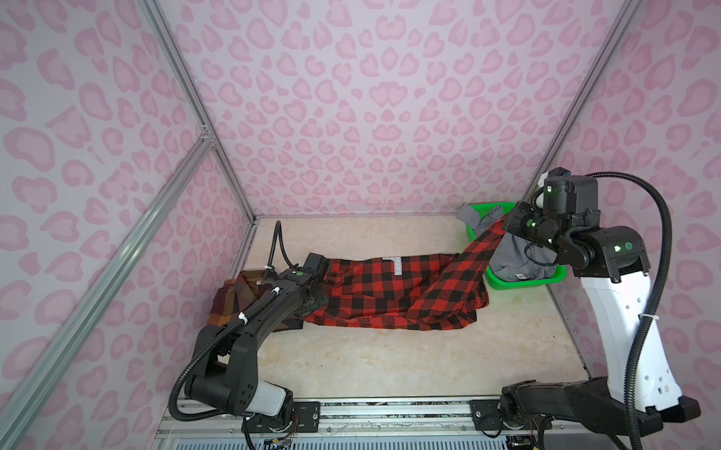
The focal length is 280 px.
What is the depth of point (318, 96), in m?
0.893
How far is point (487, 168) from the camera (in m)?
1.090
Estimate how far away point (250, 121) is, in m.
0.936
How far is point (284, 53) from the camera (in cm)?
79.9
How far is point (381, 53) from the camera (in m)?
0.803
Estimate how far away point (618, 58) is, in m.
0.766
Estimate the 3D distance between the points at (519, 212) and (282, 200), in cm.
94.3
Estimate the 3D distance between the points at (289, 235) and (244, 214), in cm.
22.3
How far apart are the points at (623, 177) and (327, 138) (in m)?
0.817
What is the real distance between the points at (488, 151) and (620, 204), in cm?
42.8
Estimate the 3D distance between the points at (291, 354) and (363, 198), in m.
0.661
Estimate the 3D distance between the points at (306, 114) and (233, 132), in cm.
26.5
